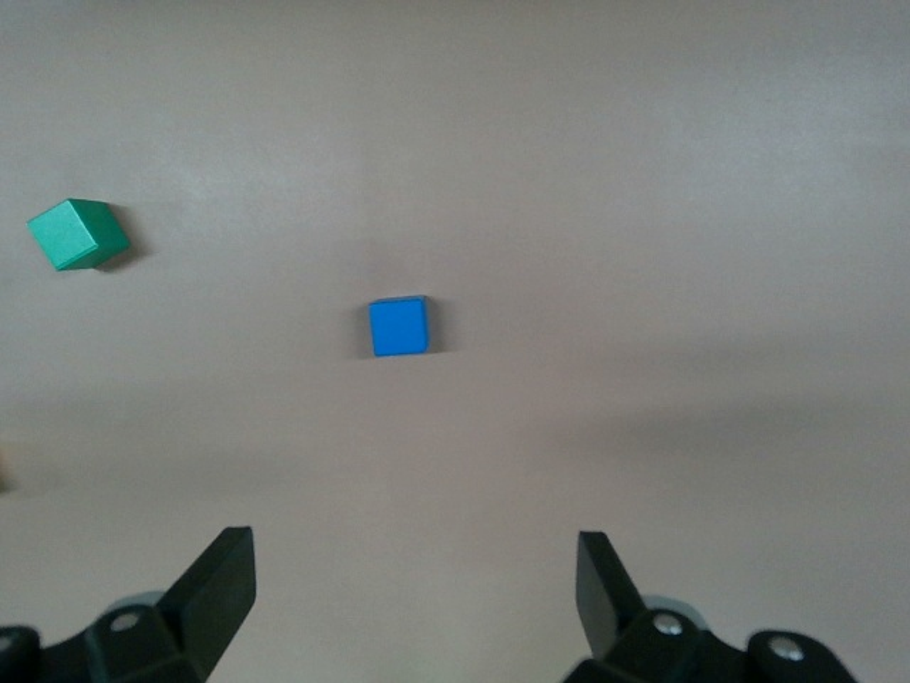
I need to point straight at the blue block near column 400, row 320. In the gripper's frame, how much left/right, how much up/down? Left by 1.5 in, then up by 1.6 in.
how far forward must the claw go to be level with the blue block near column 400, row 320 Around 13.5 in.
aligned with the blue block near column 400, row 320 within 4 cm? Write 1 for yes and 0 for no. 0
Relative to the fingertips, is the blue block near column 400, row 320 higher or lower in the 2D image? Higher.
